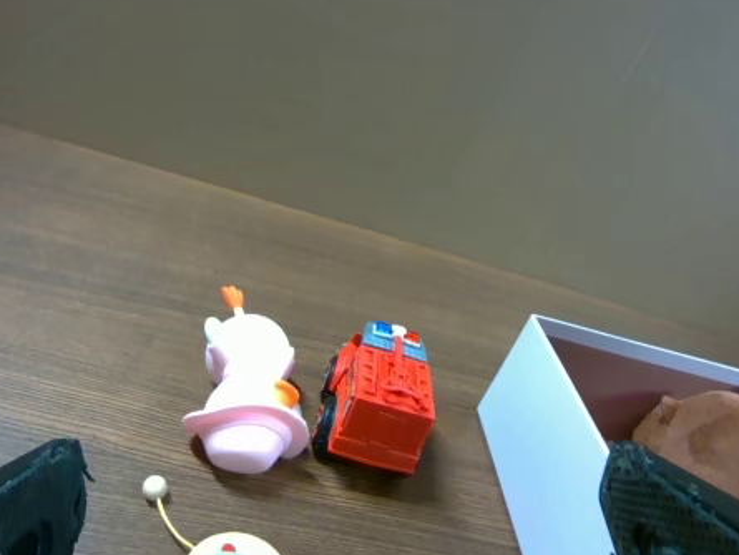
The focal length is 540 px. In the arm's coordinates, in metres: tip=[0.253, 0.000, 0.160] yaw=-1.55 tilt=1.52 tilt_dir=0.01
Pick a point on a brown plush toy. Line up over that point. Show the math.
Brown plush toy: at (713, 432)
Where the gripper would land: below the picture
Gap right in the picture: about 0.281 m
Gap up in the picture: about 0.188 m
Picture right, in the arm's axes = (cos(yaw), sin(yaw)) = (cos(-1.55), sin(-1.55)) = (0.021, -1.000)
Picture up, in the arm's axes = (-sin(yaw), cos(yaw)) = (1.000, 0.021)
Move = gap right * picture right + gap up * picture up = 0.281 * (0.021, -1.000) + 0.188 * (1.000, 0.021) = (0.194, -0.277) m
Goal = tip + move = (0.253, 0.000) + (0.194, -0.277) = (0.447, -0.277) m
Distance to move = sqrt(0.194^2 + (-0.277)^2) = 0.338 m
Lined up before the move (within 0.02 m)? 0.338 >= 0.02, so no
